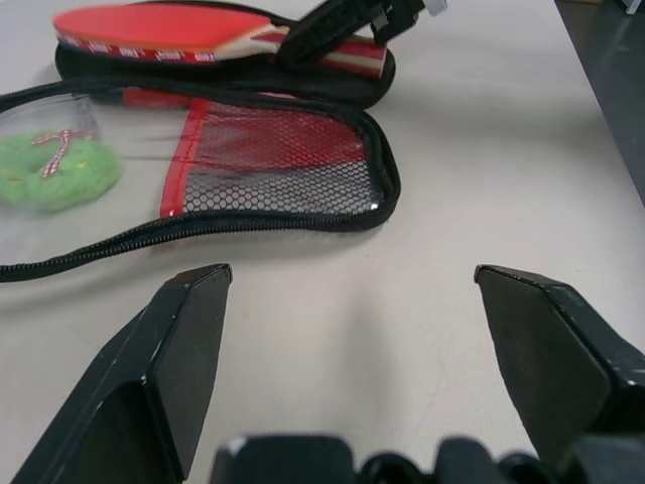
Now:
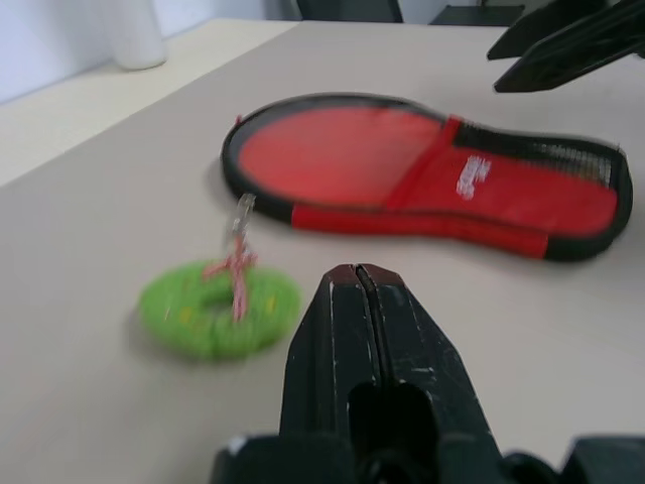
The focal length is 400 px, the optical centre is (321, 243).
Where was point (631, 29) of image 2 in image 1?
out of view
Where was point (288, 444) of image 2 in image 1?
on the gripper
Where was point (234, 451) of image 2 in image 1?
on the gripper
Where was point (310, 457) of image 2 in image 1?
on the gripper
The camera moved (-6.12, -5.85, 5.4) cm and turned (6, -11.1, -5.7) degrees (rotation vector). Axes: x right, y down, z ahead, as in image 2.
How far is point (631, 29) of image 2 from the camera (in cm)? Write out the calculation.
Match in image 1: out of view, so can't triangulate
Estimated depth ~ 18.2 cm
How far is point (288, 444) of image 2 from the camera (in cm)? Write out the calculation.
Match in image 1: it moves with the camera, so can't triangulate
Estimated depth ~ 4.9 cm
